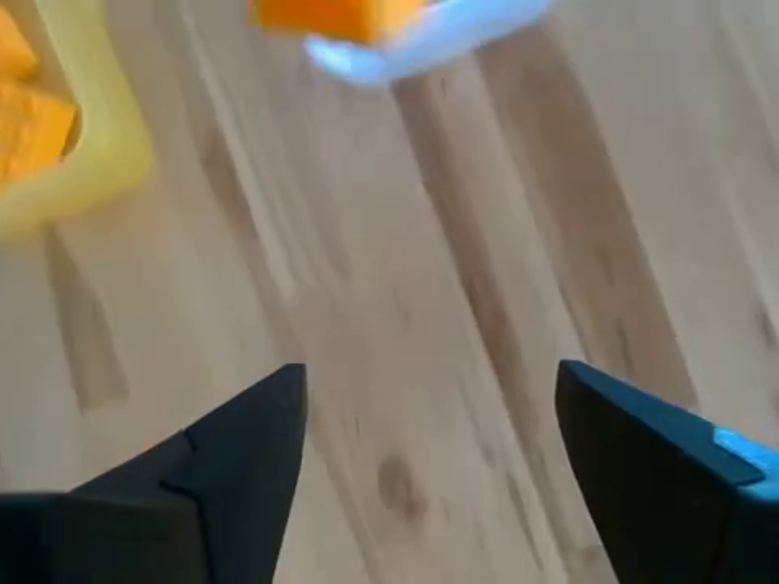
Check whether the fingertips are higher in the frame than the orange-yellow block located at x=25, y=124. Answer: No.
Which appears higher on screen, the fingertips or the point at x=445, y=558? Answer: In the image, the fingertips appear higher than the point at x=445, y=558.
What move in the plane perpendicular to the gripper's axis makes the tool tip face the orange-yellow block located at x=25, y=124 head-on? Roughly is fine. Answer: The move is 18 centimeters to the left and 4 centimeters up.
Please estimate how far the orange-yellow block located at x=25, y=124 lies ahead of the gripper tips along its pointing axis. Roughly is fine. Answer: Roughly 17 centimeters.
